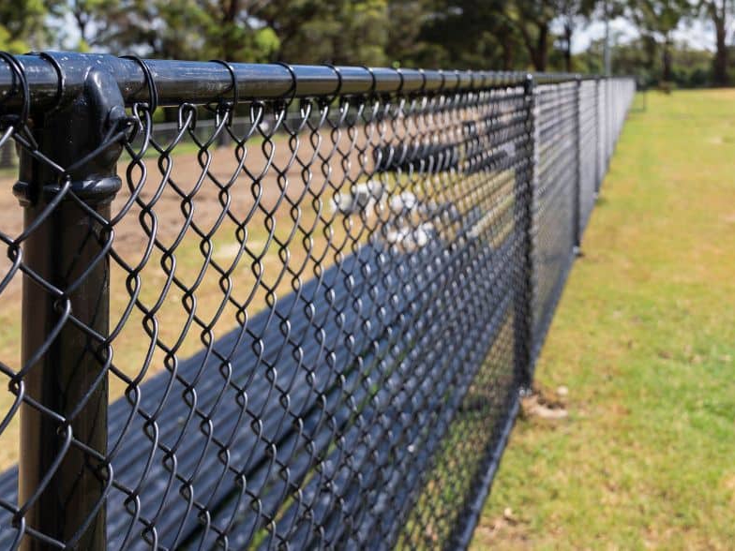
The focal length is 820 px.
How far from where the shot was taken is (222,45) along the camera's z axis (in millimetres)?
25279

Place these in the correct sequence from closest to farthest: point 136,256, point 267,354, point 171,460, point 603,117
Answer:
1. point 171,460
2. point 267,354
3. point 136,256
4. point 603,117

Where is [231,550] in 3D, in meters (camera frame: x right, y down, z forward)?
(-0.34, 0.69, 2.07)

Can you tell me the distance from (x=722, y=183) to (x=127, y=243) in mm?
8669

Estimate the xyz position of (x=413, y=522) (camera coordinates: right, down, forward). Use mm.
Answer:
(151, 804, 2649)

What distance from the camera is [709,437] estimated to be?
3.91m

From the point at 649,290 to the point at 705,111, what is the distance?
2850 centimetres

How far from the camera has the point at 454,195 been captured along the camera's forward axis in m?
2.88

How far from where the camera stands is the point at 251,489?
99.5 inches

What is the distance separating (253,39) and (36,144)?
84.4 ft

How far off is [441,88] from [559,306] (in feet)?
12.1

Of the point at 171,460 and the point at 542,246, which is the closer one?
the point at 171,460

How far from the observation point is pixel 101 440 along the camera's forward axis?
1.18m

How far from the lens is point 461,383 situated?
314 centimetres

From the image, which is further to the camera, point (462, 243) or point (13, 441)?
point (13, 441)

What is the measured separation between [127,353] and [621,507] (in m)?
3.41

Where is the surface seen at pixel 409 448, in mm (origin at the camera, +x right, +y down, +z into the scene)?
(134, 552, 2598)

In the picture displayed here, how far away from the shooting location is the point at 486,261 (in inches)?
136

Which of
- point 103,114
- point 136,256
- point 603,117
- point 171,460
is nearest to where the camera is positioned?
point 103,114

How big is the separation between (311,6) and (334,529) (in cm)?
2814

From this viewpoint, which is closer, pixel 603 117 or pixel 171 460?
pixel 171 460

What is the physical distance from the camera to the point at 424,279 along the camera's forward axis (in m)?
2.77

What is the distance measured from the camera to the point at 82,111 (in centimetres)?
106
